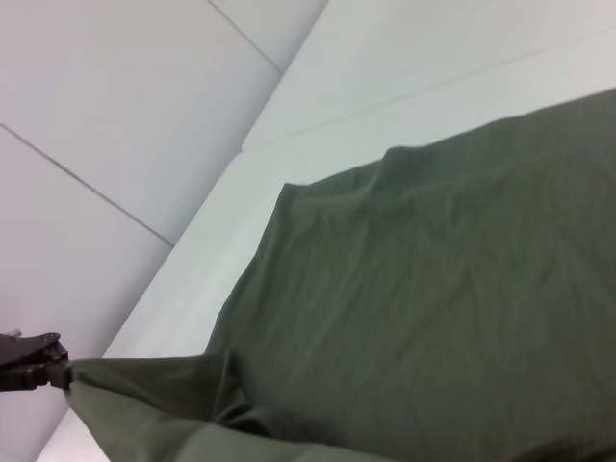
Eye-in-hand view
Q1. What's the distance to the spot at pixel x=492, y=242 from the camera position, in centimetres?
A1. About 42.4 centimetres.

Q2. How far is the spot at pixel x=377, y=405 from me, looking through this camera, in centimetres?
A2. About 41.0 centimetres.

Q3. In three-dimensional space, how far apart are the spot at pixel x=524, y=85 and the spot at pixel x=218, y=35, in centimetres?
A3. About 69.8 centimetres.

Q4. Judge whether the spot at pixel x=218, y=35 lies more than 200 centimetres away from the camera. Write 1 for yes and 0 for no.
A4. 0

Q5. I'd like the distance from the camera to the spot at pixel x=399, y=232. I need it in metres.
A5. About 0.516 metres.

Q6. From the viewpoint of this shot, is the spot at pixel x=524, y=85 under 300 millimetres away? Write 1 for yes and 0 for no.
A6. 0

